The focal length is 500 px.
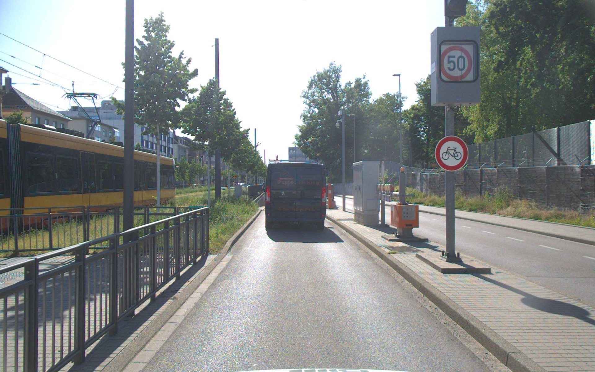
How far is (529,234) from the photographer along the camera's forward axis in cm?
1528

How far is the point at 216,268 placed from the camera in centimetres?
856

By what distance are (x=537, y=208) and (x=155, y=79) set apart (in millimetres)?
16548

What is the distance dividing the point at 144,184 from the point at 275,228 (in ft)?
45.3

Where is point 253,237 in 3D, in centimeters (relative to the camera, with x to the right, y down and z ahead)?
(-132, 142, 1365)

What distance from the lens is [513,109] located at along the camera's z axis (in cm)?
5009

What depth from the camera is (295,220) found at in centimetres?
1579

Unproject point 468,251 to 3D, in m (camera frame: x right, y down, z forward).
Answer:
(3.42, 1.34, 10.30)

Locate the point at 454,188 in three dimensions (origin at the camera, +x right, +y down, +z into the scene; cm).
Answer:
(987, 31, 3250)

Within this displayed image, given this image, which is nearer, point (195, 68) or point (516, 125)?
point (195, 68)

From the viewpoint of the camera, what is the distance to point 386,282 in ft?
25.2

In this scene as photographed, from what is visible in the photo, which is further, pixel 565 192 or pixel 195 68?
pixel 565 192

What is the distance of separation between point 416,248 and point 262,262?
333 centimetres

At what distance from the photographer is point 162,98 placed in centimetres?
1317

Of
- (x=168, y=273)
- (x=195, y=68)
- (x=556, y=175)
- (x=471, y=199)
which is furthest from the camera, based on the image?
(x=471, y=199)

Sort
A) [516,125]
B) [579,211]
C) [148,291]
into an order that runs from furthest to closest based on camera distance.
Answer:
1. [516,125]
2. [579,211]
3. [148,291]

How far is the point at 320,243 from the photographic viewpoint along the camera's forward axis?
1234 cm

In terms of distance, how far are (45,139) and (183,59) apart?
568 centimetres

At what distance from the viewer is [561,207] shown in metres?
21.3

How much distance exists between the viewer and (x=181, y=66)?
1361 cm

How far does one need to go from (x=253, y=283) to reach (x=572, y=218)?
15719 mm

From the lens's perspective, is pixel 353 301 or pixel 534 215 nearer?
pixel 353 301

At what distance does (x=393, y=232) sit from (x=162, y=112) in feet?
22.4
